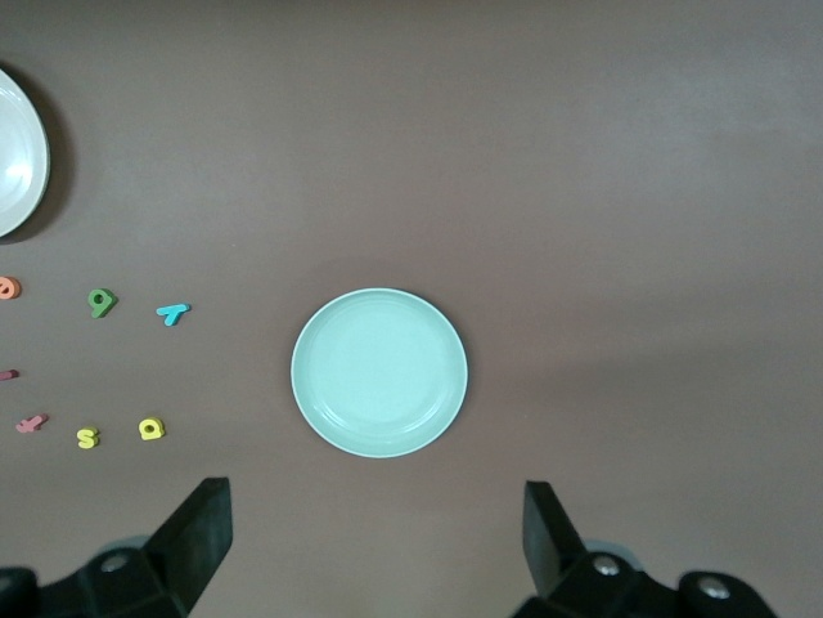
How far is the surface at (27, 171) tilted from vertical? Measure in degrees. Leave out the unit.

79

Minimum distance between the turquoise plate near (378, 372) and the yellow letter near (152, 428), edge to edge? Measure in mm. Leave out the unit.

171

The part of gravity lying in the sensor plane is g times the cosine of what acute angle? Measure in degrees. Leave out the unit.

81

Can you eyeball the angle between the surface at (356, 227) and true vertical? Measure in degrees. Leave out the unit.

90

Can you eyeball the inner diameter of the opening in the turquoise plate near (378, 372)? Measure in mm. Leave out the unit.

187

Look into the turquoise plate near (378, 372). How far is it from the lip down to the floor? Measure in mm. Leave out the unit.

18

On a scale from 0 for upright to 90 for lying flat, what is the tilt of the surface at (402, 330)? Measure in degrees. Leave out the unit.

87

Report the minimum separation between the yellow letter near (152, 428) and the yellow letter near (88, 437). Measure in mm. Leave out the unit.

51

